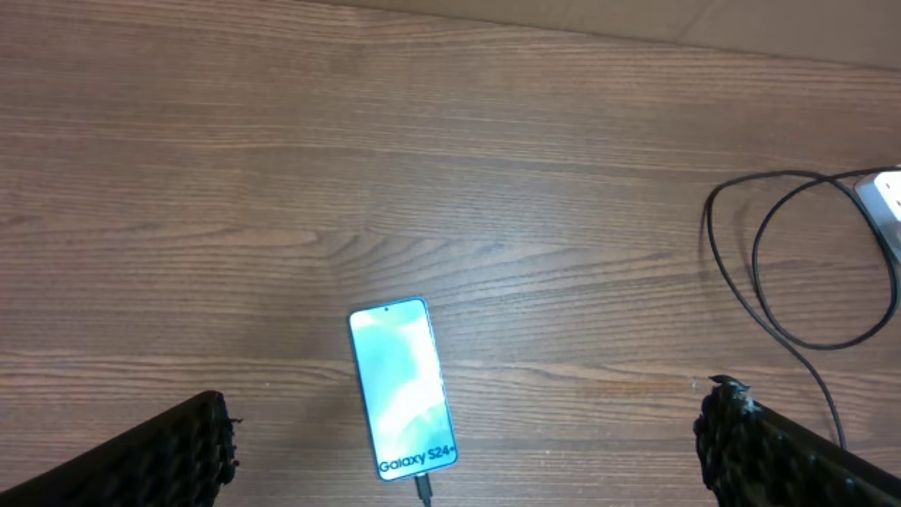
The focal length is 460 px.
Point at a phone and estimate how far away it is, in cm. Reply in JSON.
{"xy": [392, 338], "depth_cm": 43.3}
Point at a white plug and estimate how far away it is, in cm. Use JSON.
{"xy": [877, 189], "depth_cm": 51.6}
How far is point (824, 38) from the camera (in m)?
0.532
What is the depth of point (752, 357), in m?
0.489
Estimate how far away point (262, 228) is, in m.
0.444
